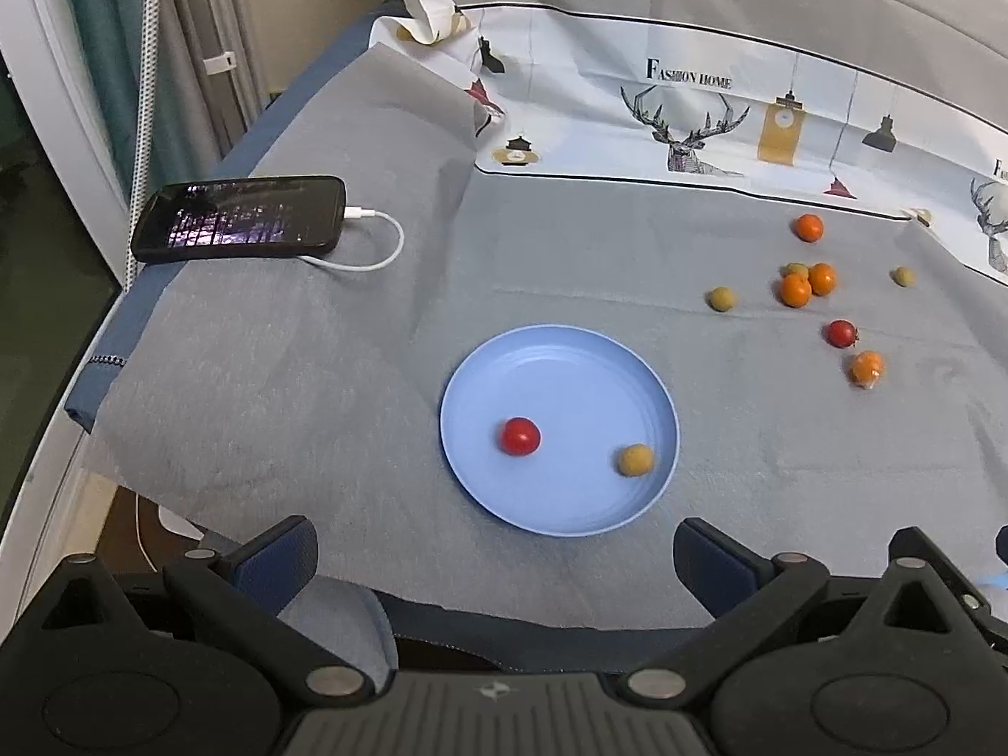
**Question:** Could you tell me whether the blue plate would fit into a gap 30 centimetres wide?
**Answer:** Yes.

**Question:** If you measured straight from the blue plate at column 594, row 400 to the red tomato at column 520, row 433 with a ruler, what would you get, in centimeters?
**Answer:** 8.3 centimetres.

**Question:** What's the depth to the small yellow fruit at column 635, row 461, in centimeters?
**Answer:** 43.8 centimetres.

